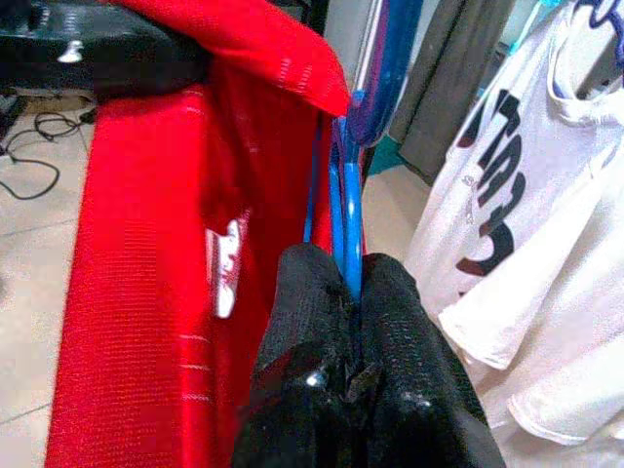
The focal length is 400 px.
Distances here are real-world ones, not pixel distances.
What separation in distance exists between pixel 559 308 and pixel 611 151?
16.2 centimetres

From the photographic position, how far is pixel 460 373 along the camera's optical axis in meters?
0.065

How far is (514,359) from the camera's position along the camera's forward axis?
454mm

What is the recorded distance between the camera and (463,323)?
43.0 centimetres

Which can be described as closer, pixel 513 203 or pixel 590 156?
pixel 590 156

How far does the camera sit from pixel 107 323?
0.110m

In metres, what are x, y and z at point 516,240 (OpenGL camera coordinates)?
(0.220, -0.011, -0.423)

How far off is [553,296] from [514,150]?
0.204m

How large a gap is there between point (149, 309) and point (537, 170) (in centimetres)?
45.5

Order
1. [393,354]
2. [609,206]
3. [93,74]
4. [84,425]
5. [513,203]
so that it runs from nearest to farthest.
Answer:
[393,354] < [84,425] < [93,74] < [609,206] < [513,203]

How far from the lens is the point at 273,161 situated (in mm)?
178

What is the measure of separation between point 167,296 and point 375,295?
0.069 meters

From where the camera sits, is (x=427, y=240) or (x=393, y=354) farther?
(x=427, y=240)

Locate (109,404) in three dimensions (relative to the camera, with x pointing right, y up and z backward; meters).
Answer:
(-0.051, -0.044, -0.101)

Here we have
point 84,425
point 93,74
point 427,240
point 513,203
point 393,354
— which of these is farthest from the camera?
point 427,240

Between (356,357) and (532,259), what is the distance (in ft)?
1.232

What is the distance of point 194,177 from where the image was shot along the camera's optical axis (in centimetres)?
14.1

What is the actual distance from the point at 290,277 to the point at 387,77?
41 mm

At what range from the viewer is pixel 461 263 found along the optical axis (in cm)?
50.8

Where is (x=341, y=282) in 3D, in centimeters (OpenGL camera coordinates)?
(0.7, -1.1, -8.3)

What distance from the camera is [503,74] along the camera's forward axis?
1.962 feet

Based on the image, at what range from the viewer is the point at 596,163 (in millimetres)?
344

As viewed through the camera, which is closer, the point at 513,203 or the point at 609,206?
the point at 609,206
